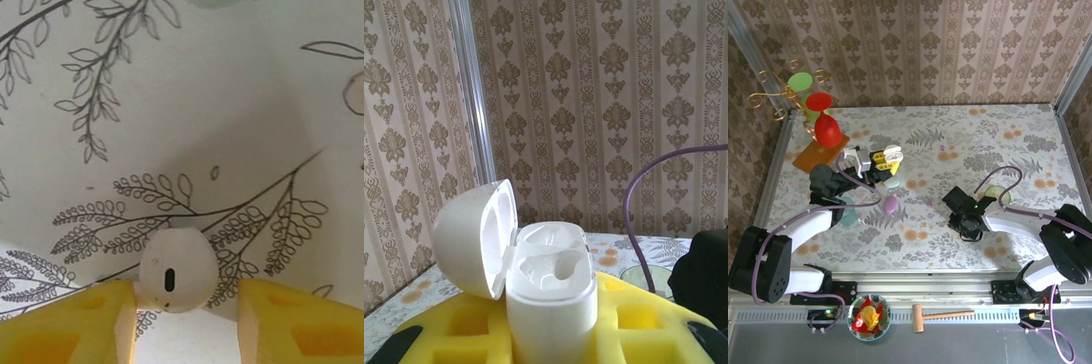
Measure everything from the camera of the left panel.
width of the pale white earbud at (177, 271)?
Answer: 1.6 cm.
